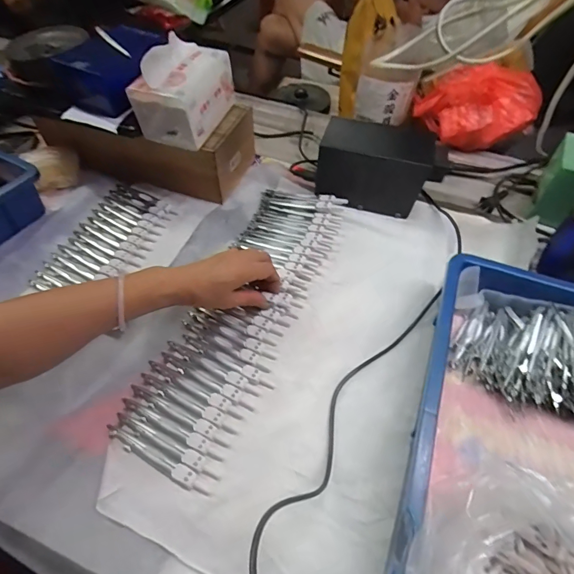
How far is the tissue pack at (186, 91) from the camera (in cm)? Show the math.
Edges: (194, 43), (157, 143)
Actual size ≈ 15.1 cm
Size in pixels = √((194 - 157)² + (143 - 43)²) = 107 px
Focal length ≈ 400 px
Depth = focal length · actual size / size in pixels = 400 · 15.1 / 107 = 56.4 cm
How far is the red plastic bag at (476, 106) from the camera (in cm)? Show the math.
Edges: (412, 105), (541, 105)
Actual size ≈ 23.5 cm
Size in pixels = 541 - 412 = 129 px
Depth = focal length · actual size / size in pixels = 400 · 23.5 / 129 = 72.9 cm
